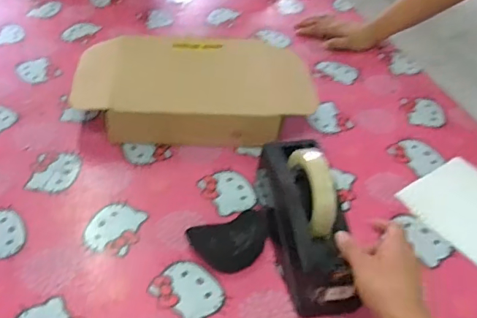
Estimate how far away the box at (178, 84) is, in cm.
75.5
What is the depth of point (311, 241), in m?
0.514
